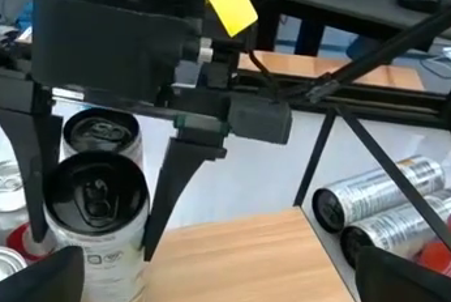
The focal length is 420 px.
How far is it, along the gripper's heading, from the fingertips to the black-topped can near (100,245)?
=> 10.0 cm
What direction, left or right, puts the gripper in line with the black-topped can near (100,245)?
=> left
